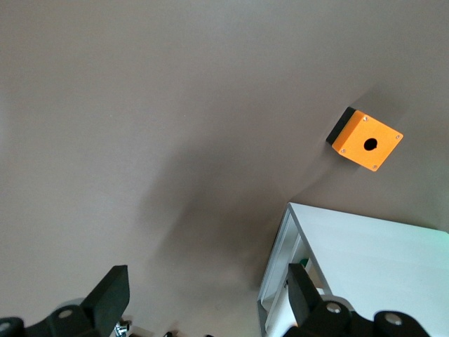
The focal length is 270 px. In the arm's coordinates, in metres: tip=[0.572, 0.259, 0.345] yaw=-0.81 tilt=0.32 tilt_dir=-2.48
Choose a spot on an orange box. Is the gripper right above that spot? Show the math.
Orange box: pixel (359, 137)
Spot straight below the gripper: (224, 121)
Gap right in the picture: about 0.214 m
Gap up in the picture: about -0.009 m
Picture right, in the arm's axes = (cos(yaw), sin(yaw)) = (cos(-0.81), sin(-0.81)) = (0.689, -0.724)
Picture up, in the arm's axes = (-sin(yaw), cos(yaw)) = (0.724, 0.689)
Move = gap right * picture right + gap up * picture up = 0.214 * (0.689, -0.724) + (-0.009) * (0.724, 0.689) = (0.141, -0.161) m
New position = tip + move = (0.572, 0.259) + (0.141, -0.161) = (0.713, 0.098) m
Distance to move = sqrt(0.141^2 + (-0.161)^2) = 0.214 m
Lined up (within 0.02 m)? 0.214 >= 0.02, so no
